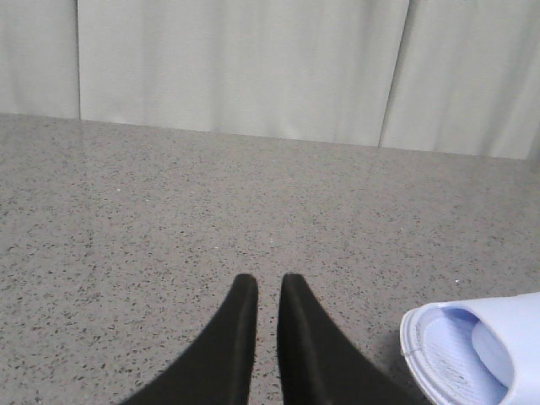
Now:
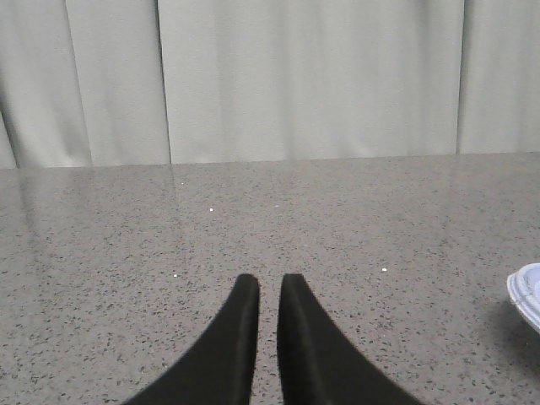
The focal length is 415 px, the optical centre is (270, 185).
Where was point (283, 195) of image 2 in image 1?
[201, 178]
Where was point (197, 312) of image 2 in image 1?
[84, 330]
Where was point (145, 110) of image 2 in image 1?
[51, 54]
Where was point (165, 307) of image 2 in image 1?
[48, 321]
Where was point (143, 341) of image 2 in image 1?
[17, 367]
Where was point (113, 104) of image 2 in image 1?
[12, 42]
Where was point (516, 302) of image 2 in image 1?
[405, 354]
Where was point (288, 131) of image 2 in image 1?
[215, 102]
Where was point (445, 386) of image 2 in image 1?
out of view
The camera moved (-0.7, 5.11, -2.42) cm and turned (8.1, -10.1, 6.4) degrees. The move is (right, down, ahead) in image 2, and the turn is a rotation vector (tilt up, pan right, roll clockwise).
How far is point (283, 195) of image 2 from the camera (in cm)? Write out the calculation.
Same point in image 1: (201, 178)
Lens distortion: small
Without the rotation = (201, 178) rotated by (-8.1, 10.1, -6.4) degrees = (277, 240)
Disparity in y = 240 - 195 = 45 px
Pixels from centre = 240 - 185 = 55 px
Depth = (focal length * move down - pixels from centre * move ahead) / disparity = (415 * 5.11 - 55 * (-2.42)) / 45 = (2120.65 - (-133.1)) / 45 = 2253.75 / 45 = 50.1 cm
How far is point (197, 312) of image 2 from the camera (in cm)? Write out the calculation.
Same point in image 1: (84, 330)
Lens distortion: small
Without the rotation = (84, 330) rotated by (-8.1, 10.1, -6.4) degrees = (178, 405)
Disparity in y = 405 - 312 = 93 px
Pixels from centre = 405 - 185 = 220 px
Depth = (focal length * move down - pixels from centre * move ahead) / disparity = (415 * 5.11 - 220 * (-2.42)) / 93 = (2120.65 - (-532.4)) / 93 = 2653.05 / 93 = 28.5 cm
